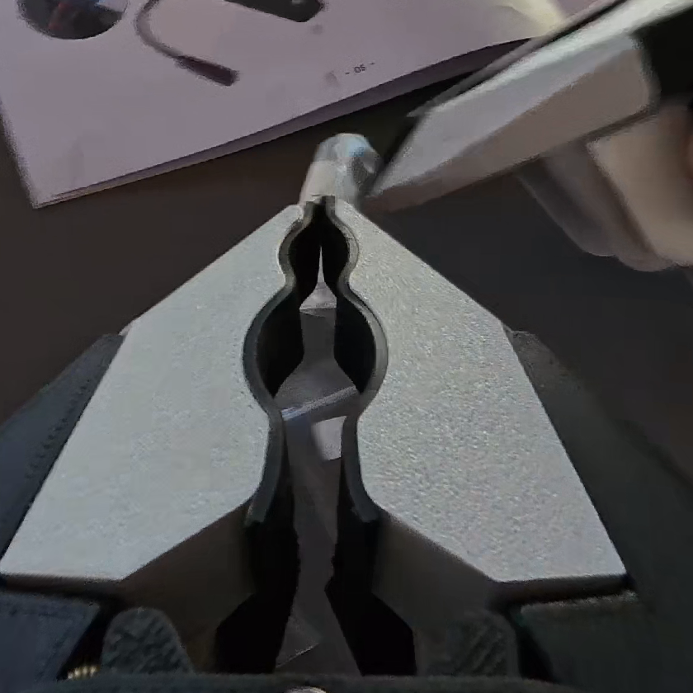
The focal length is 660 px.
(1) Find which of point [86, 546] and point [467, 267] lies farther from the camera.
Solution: point [467, 267]
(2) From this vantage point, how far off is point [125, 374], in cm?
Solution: 8.9 cm
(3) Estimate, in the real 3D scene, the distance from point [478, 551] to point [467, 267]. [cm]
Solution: 14.3 cm
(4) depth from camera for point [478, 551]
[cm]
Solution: 7.0 cm
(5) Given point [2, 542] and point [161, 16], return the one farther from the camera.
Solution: point [161, 16]
